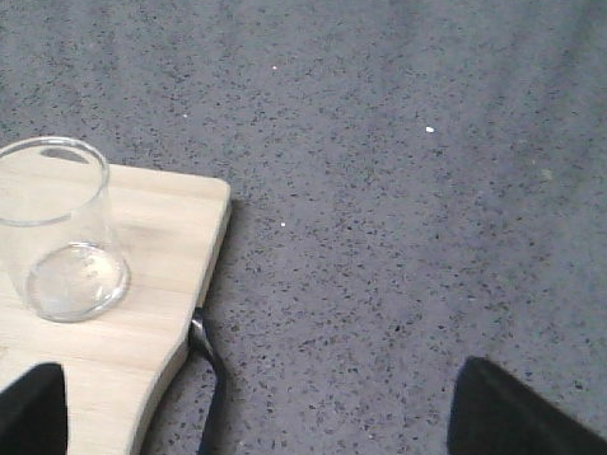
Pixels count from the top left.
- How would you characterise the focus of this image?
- The dark shapes at the lower corners are blurred, while the speckled surface is fairly sharp.
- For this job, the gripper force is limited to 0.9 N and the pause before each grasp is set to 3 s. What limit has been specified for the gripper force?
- 0.9 N
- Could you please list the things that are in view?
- A clear container, a pale wooden board, a slim black object, a dark speckled surface and dark gripper parts are in view.
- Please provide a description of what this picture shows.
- A clear, empty cylindrical container stands on a pale wooden board on a dark speckled surface, with a slim black object beside the board and blurred dark gripper parts at the lower edge of the frame.
- vertical offset, wrist-cam image, gripper line to the point at 200,454
Report lengths in cm. Format: JSON Positive means down.
- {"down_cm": 8}
